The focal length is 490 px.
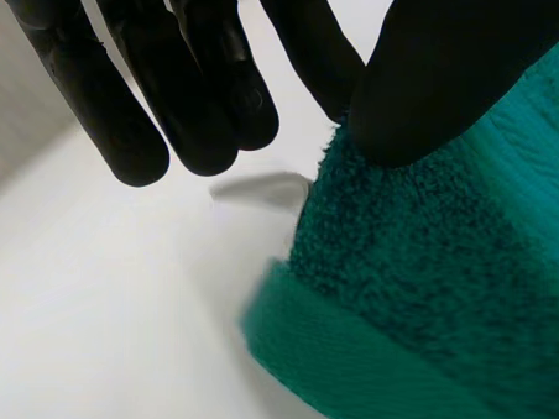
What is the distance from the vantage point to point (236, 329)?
0.29 metres

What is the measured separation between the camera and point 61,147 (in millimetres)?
583

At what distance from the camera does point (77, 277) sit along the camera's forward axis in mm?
394

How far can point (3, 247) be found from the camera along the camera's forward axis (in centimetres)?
49.4

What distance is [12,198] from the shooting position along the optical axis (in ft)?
1.84

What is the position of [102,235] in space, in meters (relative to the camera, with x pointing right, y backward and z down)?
(-0.152, -0.413, 0.022)

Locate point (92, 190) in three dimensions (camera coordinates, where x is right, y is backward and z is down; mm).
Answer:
(-185, -472, -18)

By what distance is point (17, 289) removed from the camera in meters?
0.43

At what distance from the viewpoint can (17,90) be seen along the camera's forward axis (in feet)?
1.82

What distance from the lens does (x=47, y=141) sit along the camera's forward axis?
59.9cm

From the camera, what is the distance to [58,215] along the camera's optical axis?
0.47 m

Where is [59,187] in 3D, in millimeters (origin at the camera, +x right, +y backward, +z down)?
(-237, -514, -24)
